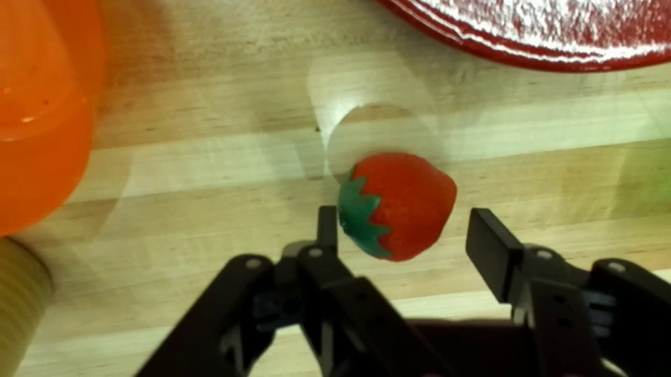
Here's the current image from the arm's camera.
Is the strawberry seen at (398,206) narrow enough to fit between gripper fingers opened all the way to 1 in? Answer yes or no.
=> No.
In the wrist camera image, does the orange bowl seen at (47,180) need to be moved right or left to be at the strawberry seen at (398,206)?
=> right
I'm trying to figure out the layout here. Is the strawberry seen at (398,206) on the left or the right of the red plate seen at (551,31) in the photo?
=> left
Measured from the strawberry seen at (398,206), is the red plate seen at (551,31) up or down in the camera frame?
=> up
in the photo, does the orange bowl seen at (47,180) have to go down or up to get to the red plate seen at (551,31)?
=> up
